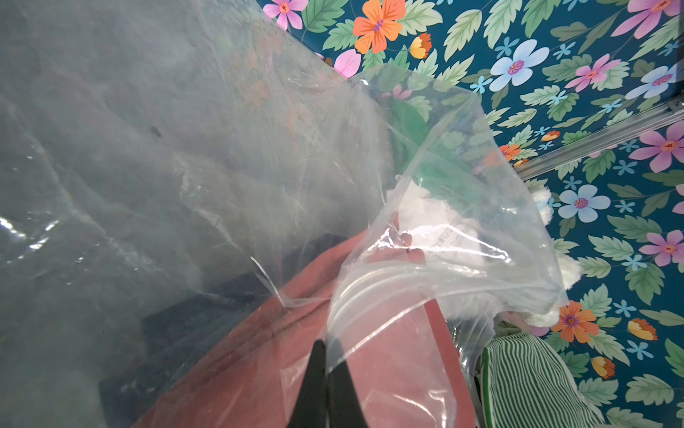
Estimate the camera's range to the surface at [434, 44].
Close to 37.5 cm.

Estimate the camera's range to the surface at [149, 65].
Close to 19.2 cm.

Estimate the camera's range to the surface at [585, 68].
Close to 42.4 cm.

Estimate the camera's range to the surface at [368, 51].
Close to 37.7 cm.

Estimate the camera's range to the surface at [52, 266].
Close to 12.6 cm.

